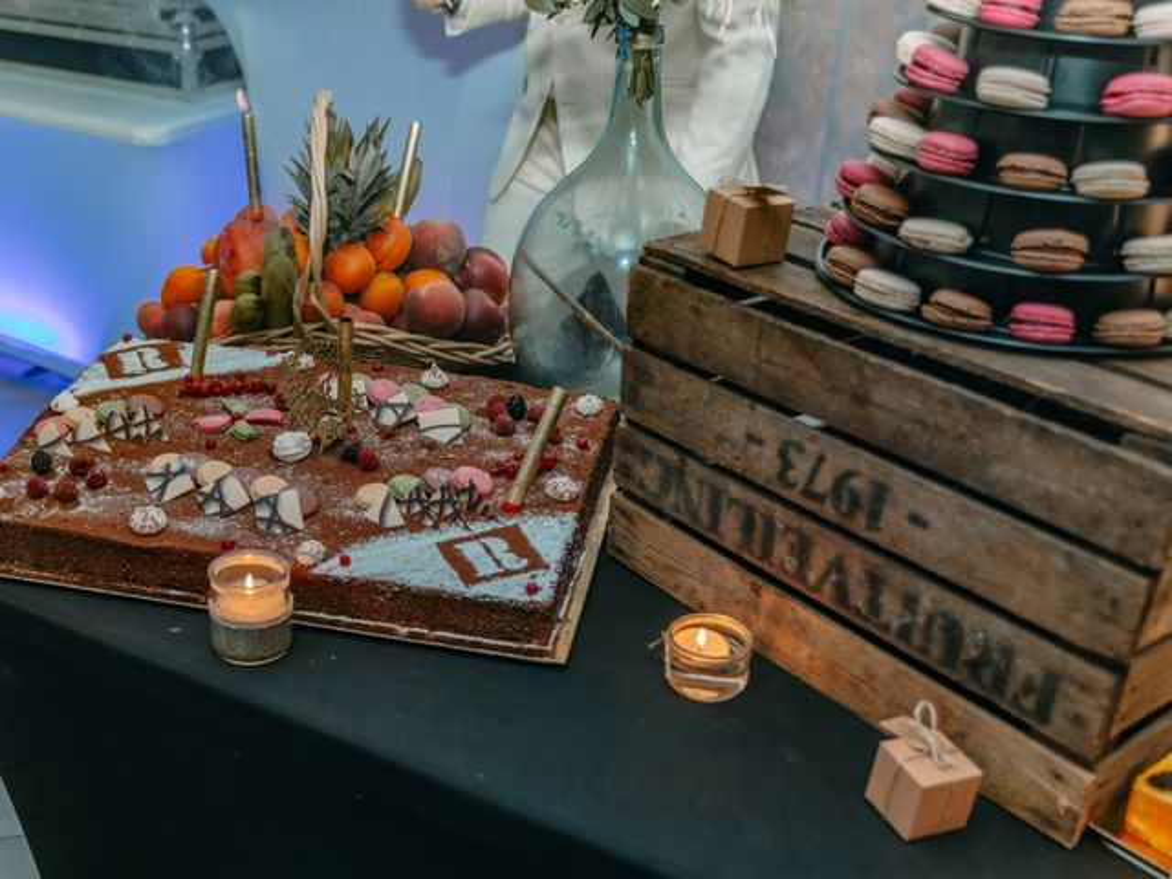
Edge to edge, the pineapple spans 13 centimetres.
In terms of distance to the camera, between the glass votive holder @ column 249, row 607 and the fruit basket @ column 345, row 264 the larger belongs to the fruit basket.
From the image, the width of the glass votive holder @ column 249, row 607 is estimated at 6 centimetres.
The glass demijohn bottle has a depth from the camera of 182 centimetres.
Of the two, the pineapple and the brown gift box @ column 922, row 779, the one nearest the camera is the brown gift box.
